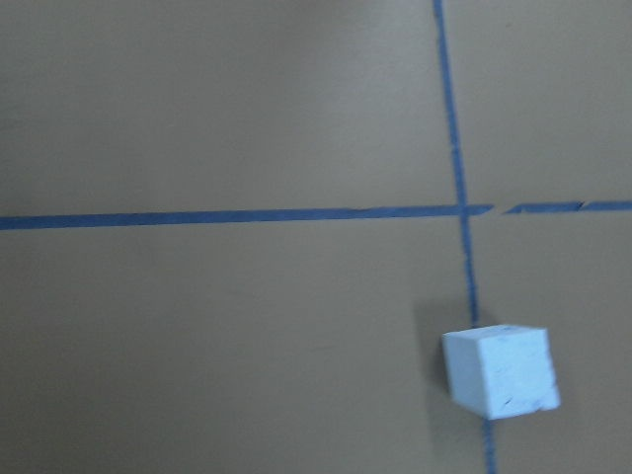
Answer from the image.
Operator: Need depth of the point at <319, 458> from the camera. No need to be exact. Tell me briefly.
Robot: The camera is 378mm from the point at <319, 458>.
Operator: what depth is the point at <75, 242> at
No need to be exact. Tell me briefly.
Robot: 360mm from the camera.
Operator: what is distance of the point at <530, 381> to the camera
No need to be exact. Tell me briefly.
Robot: It's roughly 350mm from the lens.
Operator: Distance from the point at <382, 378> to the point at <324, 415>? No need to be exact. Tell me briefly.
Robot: roughly 58mm
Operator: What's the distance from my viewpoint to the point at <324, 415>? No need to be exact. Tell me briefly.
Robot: Estimated at 383mm.
